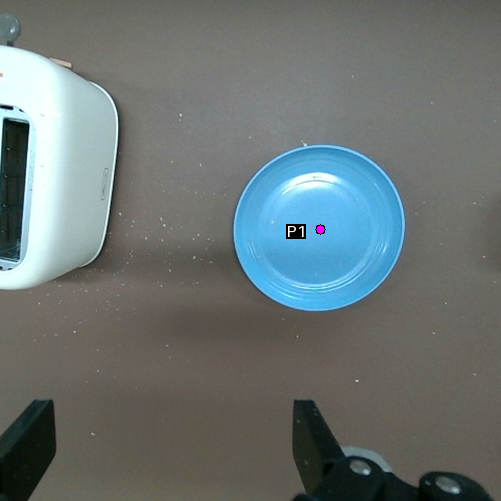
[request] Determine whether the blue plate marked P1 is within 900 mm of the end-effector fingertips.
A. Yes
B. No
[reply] A.
